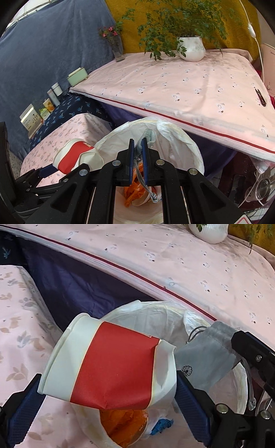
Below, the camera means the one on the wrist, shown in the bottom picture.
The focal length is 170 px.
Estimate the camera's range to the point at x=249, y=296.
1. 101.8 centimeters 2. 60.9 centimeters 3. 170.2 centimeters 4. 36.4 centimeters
4.
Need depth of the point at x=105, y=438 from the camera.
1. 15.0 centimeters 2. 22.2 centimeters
1.
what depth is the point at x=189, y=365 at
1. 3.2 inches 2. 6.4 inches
2.
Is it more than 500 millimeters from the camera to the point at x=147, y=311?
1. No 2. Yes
1.
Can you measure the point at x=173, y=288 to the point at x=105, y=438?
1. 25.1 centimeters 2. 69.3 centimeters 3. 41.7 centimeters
1.
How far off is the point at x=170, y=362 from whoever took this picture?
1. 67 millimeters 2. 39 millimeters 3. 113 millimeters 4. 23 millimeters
3.
